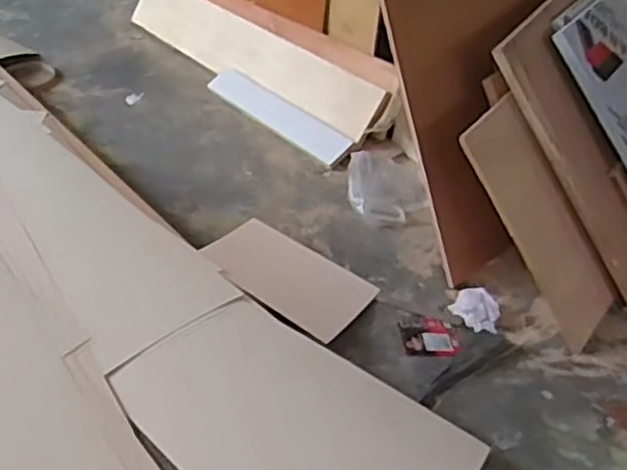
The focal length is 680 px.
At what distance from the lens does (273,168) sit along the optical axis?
1.453 meters

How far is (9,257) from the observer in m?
1.090

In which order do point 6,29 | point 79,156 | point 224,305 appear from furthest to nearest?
point 6,29 > point 79,156 > point 224,305

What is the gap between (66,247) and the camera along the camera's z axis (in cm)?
113.0

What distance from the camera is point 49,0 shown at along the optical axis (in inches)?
80.62

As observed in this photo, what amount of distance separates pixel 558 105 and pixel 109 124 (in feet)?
3.246

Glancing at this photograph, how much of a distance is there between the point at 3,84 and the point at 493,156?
114.6 centimetres

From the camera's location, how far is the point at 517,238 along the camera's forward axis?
1.132 meters

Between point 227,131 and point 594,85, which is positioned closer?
point 594,85

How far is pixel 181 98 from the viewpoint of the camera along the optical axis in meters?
1.724

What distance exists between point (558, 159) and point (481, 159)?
15.8cm

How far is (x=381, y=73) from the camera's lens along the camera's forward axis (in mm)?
1565

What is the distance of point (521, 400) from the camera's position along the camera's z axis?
1.108 m

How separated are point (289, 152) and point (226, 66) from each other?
1.260 ft

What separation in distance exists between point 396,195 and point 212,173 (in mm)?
397

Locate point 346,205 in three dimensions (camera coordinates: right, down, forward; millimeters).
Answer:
(58, -62, 1400)

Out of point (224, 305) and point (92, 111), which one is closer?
point (224, 305)

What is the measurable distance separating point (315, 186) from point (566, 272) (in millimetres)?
493

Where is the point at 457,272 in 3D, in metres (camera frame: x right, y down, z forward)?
(0.248, 0.065, 1.291)

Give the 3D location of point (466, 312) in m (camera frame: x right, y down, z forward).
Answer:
(0.246, 0.127, 1.215)

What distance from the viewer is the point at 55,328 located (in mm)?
996

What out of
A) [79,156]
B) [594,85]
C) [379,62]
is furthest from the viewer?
[379,62]

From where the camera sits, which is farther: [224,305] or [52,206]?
[52,206]
